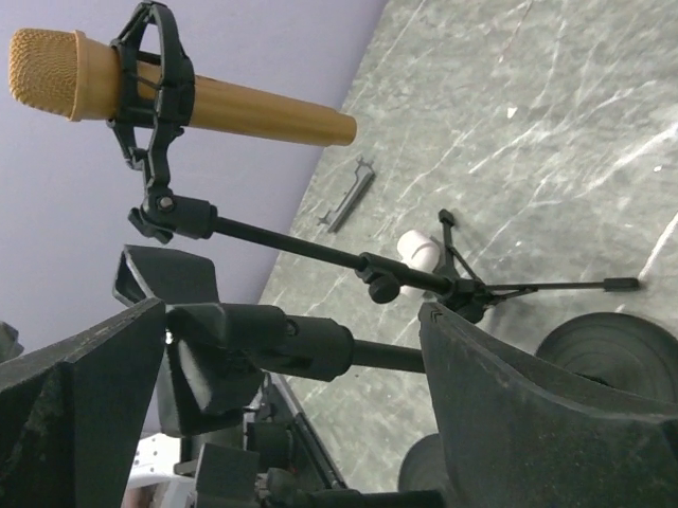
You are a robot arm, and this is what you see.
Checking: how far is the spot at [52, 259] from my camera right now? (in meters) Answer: about 0.646m
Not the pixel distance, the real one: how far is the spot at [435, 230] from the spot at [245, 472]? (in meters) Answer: about 0.310m
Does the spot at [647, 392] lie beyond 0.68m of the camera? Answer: no
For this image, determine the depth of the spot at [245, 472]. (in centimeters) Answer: about 30.9cm
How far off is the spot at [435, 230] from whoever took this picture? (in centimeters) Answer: about 50.3cm
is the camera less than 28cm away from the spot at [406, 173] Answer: no
